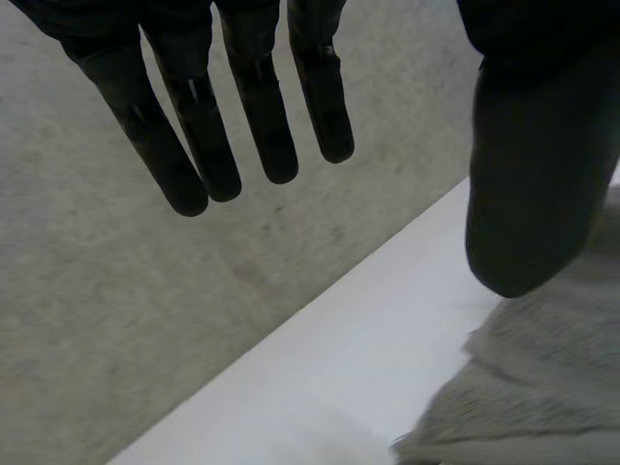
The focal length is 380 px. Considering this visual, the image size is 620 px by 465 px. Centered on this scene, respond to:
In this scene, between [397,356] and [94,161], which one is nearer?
[397,356]

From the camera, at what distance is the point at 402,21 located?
2.737 ft

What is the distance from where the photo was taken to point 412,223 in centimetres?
77.4

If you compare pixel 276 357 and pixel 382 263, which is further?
pixel 382 263

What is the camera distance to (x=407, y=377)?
1.097 feet

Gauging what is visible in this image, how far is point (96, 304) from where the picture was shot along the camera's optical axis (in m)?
0.530

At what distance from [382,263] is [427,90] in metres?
0.446

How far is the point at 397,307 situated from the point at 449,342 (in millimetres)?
116

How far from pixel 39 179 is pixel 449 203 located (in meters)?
0.685

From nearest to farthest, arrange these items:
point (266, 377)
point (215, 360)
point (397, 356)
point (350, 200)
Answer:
1. point (397, 356)
2. point (266, 377)
3. point (215, 360)
4. point (350, 200)

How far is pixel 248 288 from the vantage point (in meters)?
0.628

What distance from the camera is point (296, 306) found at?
2.168 ft

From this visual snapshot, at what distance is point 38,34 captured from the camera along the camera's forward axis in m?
0.527

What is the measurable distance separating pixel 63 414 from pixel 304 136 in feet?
1.849

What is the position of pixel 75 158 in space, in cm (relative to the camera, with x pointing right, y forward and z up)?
(-33.3, 53.3, 11.0)

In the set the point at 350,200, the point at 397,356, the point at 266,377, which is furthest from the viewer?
the point at 350,200

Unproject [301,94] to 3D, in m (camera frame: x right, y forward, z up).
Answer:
(-0.017, 0.703, 0.262)

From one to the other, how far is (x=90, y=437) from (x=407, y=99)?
32.39 inches

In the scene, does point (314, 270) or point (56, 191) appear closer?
point (56, 191)

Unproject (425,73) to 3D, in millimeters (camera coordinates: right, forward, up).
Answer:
(258, 851, 366)

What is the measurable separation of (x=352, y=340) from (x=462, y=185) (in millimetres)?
530

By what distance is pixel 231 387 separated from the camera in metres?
0.522

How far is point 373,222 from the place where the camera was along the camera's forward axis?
749mm
